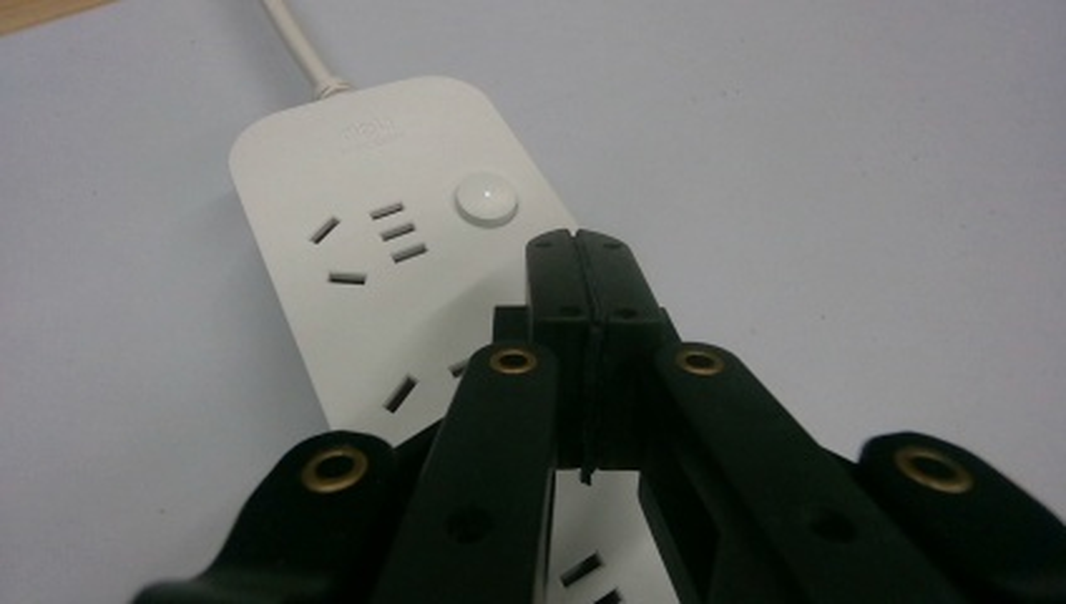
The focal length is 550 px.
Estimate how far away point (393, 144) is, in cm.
13.3
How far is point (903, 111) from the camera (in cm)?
22.9
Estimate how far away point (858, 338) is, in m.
0.17
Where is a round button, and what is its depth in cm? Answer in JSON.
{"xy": [486, 200], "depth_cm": 12.6}
